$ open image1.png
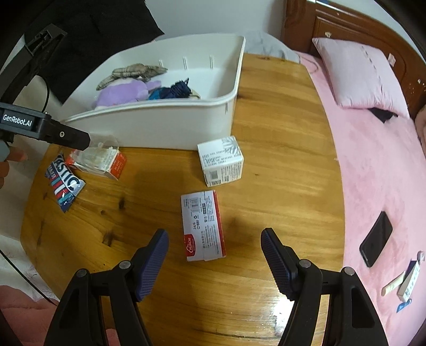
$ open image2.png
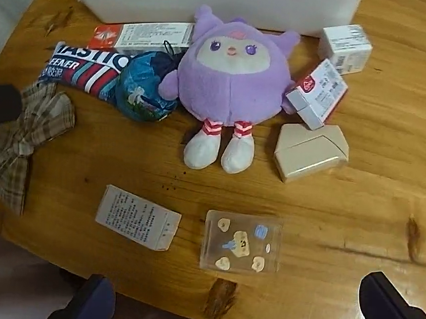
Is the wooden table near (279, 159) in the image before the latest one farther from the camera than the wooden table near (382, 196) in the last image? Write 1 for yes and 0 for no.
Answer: 0
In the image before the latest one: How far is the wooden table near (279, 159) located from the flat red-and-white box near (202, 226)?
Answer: Roughly 11.8 cm.
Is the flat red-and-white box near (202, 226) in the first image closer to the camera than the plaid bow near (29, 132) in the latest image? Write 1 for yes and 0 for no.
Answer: 1
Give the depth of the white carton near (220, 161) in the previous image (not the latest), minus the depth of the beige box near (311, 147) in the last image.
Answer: -10.1 cm.
